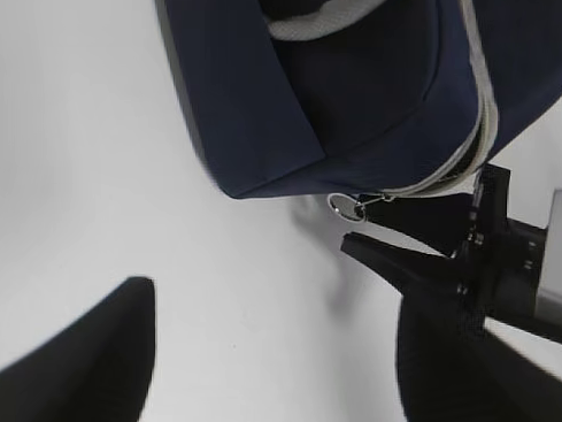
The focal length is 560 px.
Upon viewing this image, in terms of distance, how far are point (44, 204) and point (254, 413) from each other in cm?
19.3

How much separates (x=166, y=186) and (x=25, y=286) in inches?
4.11

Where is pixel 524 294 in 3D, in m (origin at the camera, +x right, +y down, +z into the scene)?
(0.122, 0.042, 0.289)

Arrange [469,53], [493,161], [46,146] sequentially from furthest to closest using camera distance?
1. [493,161]
2. [46,146]
3. [469,53]

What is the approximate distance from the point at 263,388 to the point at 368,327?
97 millimetres

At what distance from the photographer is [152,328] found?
0.117m

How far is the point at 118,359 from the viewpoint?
0.095m

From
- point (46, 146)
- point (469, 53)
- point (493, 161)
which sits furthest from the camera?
point (493, 161)

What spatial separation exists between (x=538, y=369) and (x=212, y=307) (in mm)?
310

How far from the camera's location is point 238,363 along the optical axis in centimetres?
38.5

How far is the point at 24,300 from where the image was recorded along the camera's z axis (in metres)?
0.328

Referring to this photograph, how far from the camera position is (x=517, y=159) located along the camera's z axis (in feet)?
1.780

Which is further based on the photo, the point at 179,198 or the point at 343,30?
the point at 179,198

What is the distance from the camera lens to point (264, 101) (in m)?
0.292

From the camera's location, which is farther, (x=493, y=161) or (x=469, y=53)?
(x=493, y=161)

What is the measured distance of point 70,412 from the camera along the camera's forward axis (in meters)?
0.074

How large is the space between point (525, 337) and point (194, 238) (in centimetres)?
32.1

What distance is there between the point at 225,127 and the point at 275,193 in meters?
0.058

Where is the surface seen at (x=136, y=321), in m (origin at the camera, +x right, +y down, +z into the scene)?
(-0.026, 0.020, 0.103)

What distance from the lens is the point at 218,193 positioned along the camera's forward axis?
1.294ft

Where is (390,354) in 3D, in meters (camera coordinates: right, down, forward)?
(0.085, 0.111, 0.446)

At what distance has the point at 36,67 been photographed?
1.140 feet
